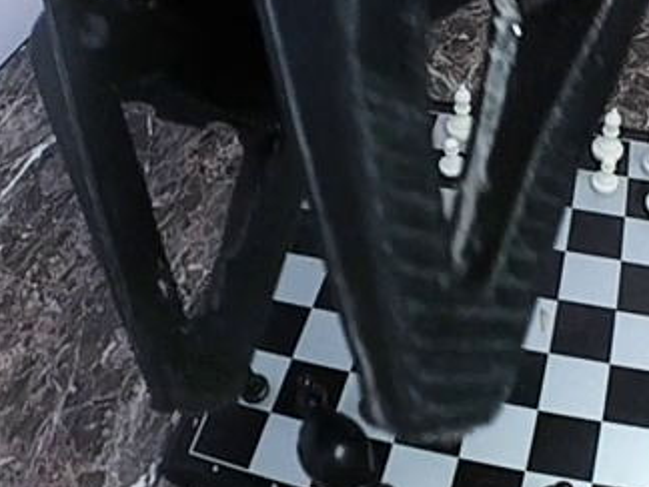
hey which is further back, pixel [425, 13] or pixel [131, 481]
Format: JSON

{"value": "pixel [131, 481]"}

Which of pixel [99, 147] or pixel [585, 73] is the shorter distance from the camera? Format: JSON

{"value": "pixel [585, 73]"}

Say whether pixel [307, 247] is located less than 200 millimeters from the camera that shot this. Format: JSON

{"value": false}

